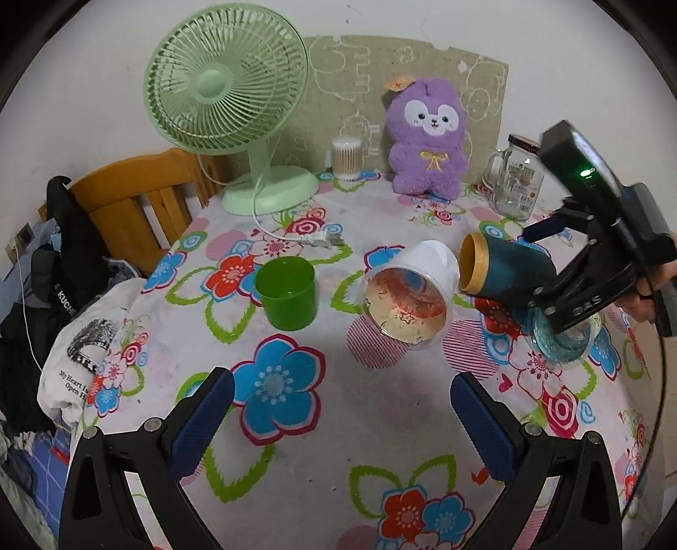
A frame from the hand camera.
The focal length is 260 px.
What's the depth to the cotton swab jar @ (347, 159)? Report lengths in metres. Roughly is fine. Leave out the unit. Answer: 0.42
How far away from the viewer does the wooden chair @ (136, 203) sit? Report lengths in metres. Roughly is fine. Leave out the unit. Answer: 0.50
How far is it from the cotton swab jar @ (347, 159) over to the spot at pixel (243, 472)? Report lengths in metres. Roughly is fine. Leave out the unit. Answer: 0.47
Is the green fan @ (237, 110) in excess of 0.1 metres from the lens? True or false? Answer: true
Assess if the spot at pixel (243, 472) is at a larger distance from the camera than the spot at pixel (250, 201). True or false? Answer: false
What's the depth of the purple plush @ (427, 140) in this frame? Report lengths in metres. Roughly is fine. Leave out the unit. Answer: 0.33
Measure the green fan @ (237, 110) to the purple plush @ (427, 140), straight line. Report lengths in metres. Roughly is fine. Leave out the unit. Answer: 0.28
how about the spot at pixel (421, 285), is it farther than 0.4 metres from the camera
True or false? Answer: false
